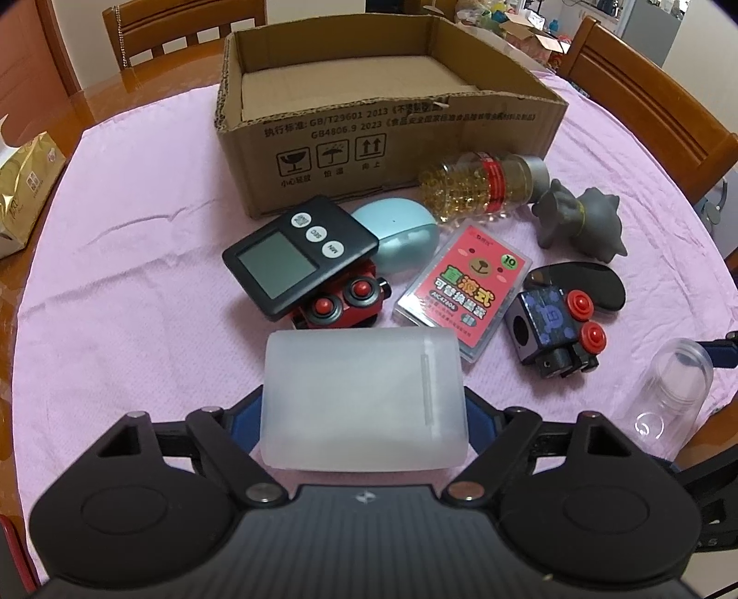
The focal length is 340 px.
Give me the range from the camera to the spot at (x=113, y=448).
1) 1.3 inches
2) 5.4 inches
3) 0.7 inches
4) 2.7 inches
4) 2.7 inches
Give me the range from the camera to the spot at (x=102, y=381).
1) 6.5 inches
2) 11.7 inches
1) 6.5 inches
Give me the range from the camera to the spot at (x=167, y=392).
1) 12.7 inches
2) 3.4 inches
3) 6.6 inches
3) 6.6 inches
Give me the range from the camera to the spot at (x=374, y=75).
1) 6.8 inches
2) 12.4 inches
2) 12.4 inches
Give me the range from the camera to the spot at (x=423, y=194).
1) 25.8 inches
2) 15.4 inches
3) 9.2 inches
3) 9.2 inches
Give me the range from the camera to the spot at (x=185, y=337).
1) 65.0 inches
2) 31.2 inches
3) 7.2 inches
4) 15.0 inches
3) 7.2 inches
